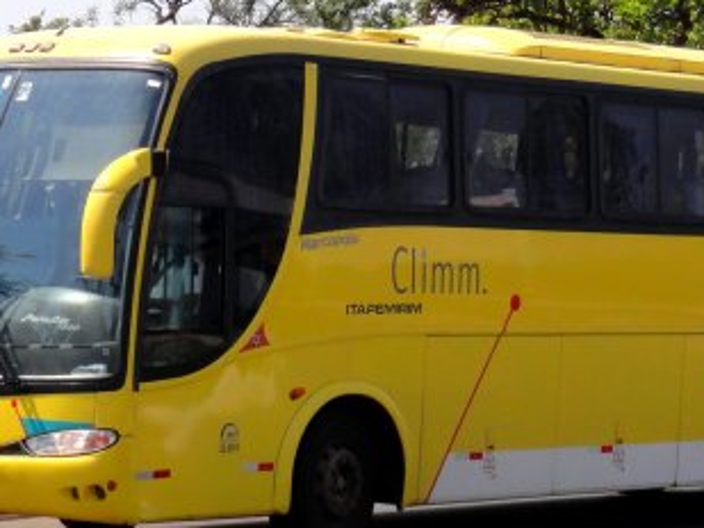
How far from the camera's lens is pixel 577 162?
55.2 ft

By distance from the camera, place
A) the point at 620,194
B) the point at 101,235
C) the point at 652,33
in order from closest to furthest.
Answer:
the point at 101,235
the point at 620,194
the point at 652,33

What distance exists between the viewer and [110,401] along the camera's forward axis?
44.9ft

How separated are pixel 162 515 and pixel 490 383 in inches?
122

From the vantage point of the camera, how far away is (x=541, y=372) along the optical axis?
16.5m

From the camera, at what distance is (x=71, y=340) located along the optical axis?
45.3 ft

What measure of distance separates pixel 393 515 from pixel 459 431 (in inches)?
118

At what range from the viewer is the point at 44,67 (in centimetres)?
1456

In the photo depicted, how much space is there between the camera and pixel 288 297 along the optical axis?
1465 cm

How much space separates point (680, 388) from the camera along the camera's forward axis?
1763 cm

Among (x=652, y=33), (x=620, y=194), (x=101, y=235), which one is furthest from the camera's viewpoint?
(x=652, y=33)

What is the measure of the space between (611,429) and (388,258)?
107 inches

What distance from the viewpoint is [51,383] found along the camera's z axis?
13810mm

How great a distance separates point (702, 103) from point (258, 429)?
5.41 metres

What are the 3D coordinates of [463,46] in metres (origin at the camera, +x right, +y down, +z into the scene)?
(0.83, -1.61, 16.93)

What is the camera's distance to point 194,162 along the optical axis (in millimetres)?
14137

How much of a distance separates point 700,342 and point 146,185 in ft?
18.7

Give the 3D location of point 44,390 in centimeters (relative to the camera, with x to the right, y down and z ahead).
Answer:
(-184, 76, 1382)

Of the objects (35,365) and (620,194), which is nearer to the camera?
(35,365)

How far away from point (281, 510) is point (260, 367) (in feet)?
3.11

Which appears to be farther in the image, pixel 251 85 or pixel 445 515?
pixel 445 515

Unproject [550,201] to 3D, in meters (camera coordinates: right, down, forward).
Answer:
(1.44, -0.45, 16.55)
